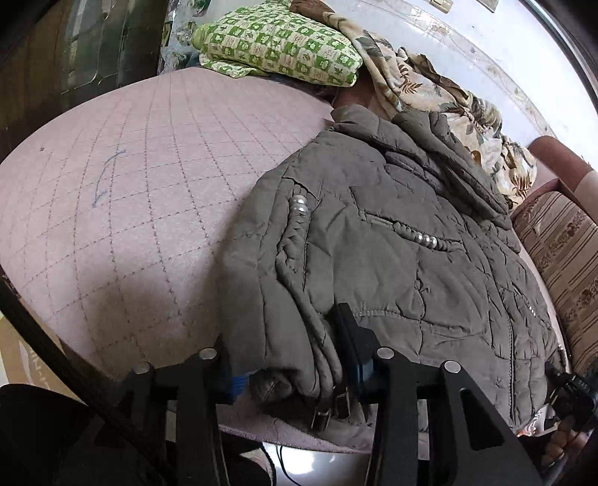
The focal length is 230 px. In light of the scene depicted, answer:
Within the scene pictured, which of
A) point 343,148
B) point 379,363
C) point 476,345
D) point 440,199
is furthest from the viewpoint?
point 440,199

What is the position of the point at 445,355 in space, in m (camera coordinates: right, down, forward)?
(0.092, 0.066, 0.111)

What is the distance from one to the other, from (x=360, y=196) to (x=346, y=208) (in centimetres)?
3.2

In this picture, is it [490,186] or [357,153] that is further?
[490,186]

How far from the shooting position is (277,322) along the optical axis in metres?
0.087

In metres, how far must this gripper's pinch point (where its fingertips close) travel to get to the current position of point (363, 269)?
0.046

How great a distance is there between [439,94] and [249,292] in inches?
33.38

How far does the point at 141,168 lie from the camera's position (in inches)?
6.58

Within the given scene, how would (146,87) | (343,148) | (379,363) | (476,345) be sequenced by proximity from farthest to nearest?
(146,87), (343,148), (476,345), (379,363)

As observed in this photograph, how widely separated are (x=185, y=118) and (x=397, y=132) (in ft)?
1.069

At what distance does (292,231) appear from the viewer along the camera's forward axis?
0.127m

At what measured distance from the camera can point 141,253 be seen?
0.122m

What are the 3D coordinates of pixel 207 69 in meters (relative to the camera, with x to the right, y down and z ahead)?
(-0.280, -0.559, 0.511)

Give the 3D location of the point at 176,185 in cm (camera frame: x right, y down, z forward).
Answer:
(-10.0, -5.2, 16.6)

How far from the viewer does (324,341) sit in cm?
8.7

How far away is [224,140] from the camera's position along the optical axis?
0.241 meters

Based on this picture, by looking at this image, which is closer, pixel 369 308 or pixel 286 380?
pixel 286 380

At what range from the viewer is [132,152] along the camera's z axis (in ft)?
0.585

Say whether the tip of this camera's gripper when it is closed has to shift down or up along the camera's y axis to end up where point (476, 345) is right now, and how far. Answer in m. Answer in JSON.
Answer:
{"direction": "down", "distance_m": 0.034}

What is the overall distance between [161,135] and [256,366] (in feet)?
0.871

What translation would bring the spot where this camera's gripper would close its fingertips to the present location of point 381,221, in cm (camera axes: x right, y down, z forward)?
(6.9, -5.8, 4.9)

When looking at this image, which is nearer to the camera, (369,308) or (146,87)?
(369,308)

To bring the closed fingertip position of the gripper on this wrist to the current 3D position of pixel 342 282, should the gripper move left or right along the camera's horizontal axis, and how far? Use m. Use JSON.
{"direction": "right", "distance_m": 0.025}

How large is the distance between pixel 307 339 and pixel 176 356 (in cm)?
6.9

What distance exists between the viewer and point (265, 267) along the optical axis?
10.6cm

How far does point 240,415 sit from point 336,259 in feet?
0.336

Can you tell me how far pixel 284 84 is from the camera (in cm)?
56.2
